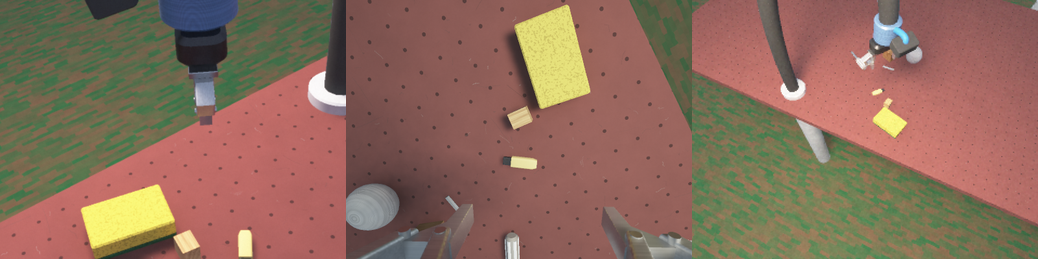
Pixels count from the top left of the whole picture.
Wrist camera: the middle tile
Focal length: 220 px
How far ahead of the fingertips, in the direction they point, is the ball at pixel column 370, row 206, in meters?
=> Close to 0.153 meters.
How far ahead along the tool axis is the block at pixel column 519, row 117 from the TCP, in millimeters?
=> 182 millimeters or so.
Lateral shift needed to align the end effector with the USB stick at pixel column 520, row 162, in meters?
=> 0.025 meters left, approximately.
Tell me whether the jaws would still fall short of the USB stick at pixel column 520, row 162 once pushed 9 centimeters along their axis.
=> yes
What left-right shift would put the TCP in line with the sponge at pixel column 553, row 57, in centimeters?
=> My estimate is 1.7 centimeters right.
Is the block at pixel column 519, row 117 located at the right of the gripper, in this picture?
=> no
